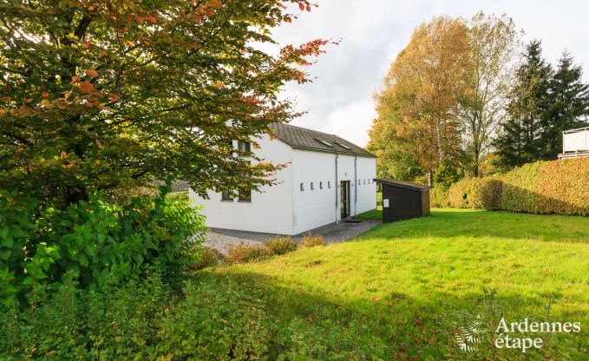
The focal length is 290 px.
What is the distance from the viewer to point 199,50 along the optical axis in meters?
4.01

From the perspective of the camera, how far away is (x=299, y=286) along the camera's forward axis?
5996 millimetres

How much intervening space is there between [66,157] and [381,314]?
15.2ft

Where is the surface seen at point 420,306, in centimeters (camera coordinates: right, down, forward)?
(206, 207, 479)

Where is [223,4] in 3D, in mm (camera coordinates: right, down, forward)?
(-914, -2257, 3758)

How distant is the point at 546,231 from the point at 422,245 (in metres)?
5.24

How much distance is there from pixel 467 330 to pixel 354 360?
4.03 feet

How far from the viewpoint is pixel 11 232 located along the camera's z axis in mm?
3041

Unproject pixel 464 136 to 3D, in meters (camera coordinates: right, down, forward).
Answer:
(15.79, -4.07, 27.16)

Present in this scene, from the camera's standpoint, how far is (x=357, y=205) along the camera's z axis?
22844mm

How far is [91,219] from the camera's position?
3490 millimetres

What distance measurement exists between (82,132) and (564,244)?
11.3 meters

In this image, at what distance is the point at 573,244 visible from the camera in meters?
8.22

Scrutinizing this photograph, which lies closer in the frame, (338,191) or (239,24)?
(239,24)

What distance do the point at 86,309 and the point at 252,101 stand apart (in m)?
3.21

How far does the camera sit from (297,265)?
7746 millimetres

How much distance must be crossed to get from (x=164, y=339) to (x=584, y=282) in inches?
281

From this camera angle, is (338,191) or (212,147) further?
(338,191)

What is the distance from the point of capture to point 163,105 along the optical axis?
453 centimetres

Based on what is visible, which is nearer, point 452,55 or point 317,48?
point 317,48

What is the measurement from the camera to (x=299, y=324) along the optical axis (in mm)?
2922

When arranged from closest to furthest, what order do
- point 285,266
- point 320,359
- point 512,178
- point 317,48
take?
point 320,359 → point 317,48 → point 285,266 → point 512,178

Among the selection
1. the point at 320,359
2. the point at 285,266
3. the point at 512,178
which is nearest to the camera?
the point at 320,359
